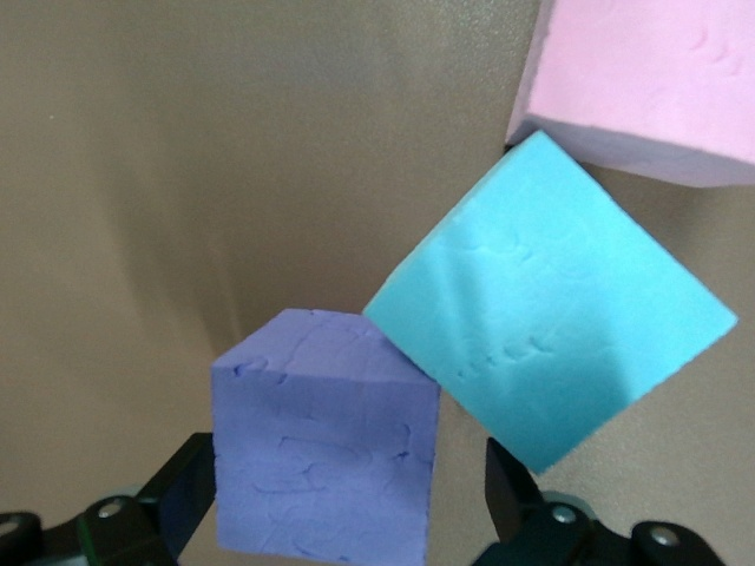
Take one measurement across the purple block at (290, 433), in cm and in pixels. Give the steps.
Real size: about 6.1 cm
Endpoints: (212, 427), (434, 446)
Apparent size = sqrt((434 - 212)^2 + (446 - 427)^2) = 223 px
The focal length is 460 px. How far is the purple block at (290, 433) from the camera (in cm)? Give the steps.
Distance = focal length * real size / apparent size = 460 * 6.1 / 223 = 12.6 cm
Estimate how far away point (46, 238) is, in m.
0.192
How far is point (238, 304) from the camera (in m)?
0.183
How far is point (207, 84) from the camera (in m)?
0.168
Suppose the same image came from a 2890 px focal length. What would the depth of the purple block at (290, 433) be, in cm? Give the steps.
Distance = focal length * real size / apparent size = 2890 * 6.1 / 223 = 79.1 cm
